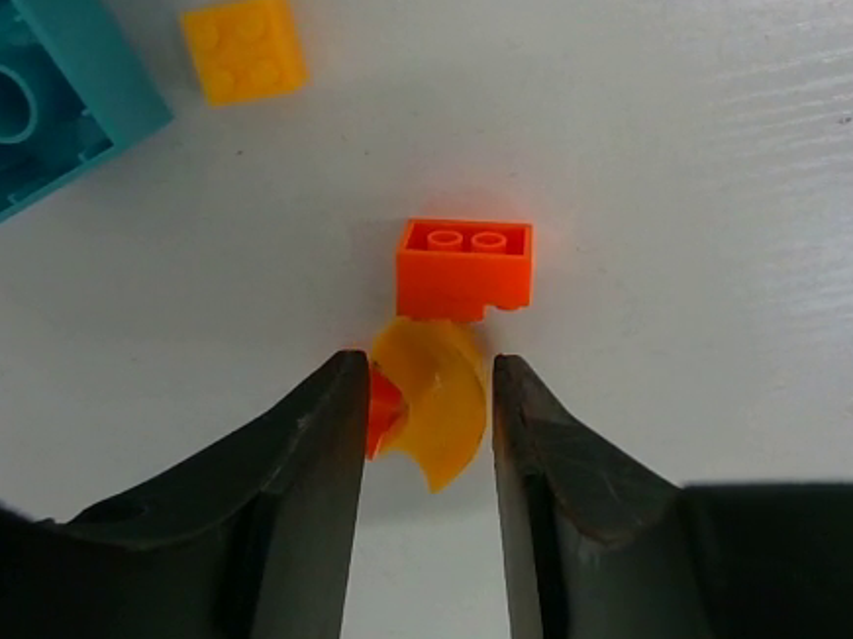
The orange-yellow brick seen at [244, 44] has a width of 0.018 metres.
A string stretched from the teal brick seen at [16, 79] to the orange-yellow brick seen at [244, 44] would measure 0.037 metres.
